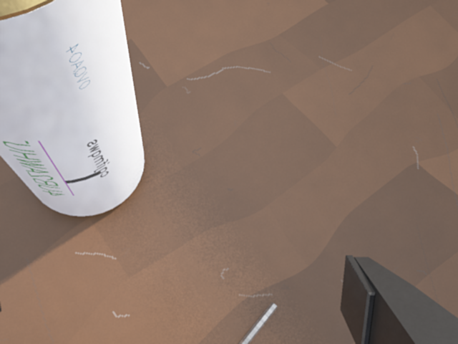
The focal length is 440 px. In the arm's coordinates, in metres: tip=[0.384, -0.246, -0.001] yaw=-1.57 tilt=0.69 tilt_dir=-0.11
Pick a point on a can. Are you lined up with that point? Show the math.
Can: pixel (69, 103)
Going straight down, the gripper lands at: (173, 315)
Gap right in the image ≈ -0.028 m
Gap up in the image ≈ 0.046 m
Image right, in the arm's axes = (cos(yaw), sin(yaw)) = (cos(-1.57), sin(-1.57)) = (0.001, -1.000)
Image up, in the arm's axes = (-sin(yaw), cos(yaw)) = (1.000, 0.001)
Move = gap right · image right + gap up · image up = -0.028 · (0.001, -1.000) + 0.046 · (1.000, 0.001) = (0.046, 0.028) m
New position = tip + move = (0.384, -0.246) + (0.046, 0.028) = (0.430, -0.218) m
Distance to move = √(0.046² + 0.028²) = 0.054 m
Lined up (within 0.02 m)? 0.054 ≥ 0.02, so no
